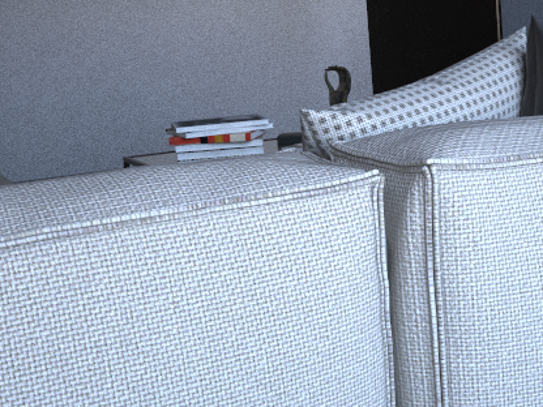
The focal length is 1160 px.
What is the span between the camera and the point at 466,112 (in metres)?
1.62

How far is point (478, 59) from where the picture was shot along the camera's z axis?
172 centimetres

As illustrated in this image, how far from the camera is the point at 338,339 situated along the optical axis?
122 centimetres

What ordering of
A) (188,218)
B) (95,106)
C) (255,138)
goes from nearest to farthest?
(188,218)
(255,138)
(95,106)

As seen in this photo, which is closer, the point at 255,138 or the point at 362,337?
the point at 362,337

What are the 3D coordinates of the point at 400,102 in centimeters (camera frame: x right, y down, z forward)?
(18, -14, 158)

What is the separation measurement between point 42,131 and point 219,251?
207 inches

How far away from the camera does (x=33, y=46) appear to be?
244 inches

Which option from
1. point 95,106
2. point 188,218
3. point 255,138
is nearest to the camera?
point 188,218

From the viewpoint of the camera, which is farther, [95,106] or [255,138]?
[95,106]

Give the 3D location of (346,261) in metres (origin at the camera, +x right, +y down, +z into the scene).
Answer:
(0.08, 0.06, 1.22)

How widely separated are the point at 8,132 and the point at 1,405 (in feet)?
17.3

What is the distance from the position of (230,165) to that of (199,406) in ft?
0.88

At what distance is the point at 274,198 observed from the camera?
47.1 inches

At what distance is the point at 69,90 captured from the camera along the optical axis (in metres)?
6.30

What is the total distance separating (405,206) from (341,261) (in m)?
0.11

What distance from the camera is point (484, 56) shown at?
5.66ft

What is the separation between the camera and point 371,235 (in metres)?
1.24

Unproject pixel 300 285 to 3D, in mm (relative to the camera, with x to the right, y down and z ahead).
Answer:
(31, 84, 1200)

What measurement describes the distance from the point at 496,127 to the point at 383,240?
0.77 ft

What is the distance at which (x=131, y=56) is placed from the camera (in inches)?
252

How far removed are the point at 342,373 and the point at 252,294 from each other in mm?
135

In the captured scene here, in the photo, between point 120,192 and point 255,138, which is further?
point 255,138
